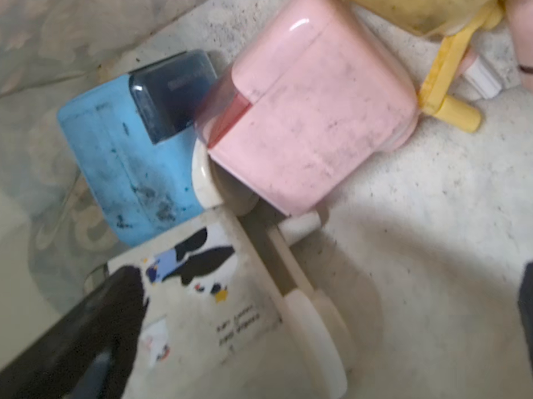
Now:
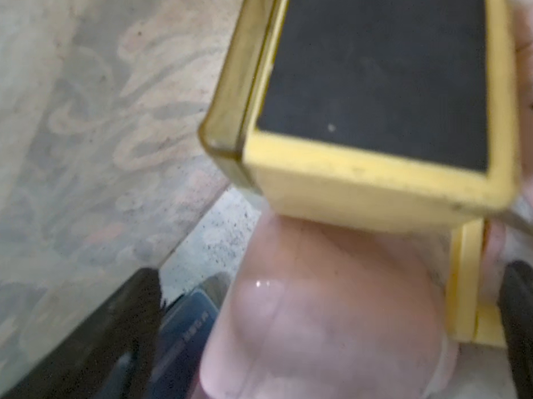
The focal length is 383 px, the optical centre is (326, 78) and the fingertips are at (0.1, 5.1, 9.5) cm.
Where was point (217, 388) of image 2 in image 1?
[248, 86]
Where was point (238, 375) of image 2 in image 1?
[268, 80]
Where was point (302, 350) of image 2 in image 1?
[323, 73]
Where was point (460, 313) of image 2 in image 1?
[434, 93]
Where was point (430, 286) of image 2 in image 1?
[410, 80]
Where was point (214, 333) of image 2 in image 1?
[252, 49]
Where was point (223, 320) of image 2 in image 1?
[263, 41]
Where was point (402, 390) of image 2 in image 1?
[382, 124]
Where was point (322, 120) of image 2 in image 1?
out of view
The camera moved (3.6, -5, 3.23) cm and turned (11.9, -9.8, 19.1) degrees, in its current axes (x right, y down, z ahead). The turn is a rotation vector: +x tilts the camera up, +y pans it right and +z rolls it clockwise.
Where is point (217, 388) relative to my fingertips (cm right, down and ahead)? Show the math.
In image 1: (248, 86)
Lens distortion: small
Without the rotation = (248, 86) rotated by (-11.9, 9.8, -19.1) degrees = (333, 180)
Parallax in y = 180 - 388 = -208 px
Pixels from centre = 180 - 78 = 102 px
Depth = (focal length * move down - pixels from centre * move ahead) / parallax = (383 * (-5) - 102 * 3.23) / (-208) = (-1915 - 329.46) / (-208) = -2244.46 / (-208) = 10.8 cm
Right of the camera ≈ -3.1 cm
Down from the camera ≈ 8.2 cm
Offset = (right, down, depth) - fingertips = (-3.1, 8.2, 10.8) - (0.1, 5.1, 9.5) = (-3.2, 3.1, 1.3) cm
Is that point where the fingertips would close? no
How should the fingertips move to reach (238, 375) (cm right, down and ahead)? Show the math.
In image 1: (268, 80)
Lens distortion: small, but non-square pixels can throw off triangulation
Depth by eye ≈ 11.4 cm
Right of the camera ≈ -2.6 cm
Down from the camera ≈ 8.3 cm
Offset = (right, down, depth) - fingertips = (-2.6, 8.3, 11.4) - (0.1, 5.1, 9.5) = (-2.7, 3.2, 1.9) cm
Is that point where the fingertips would close? no
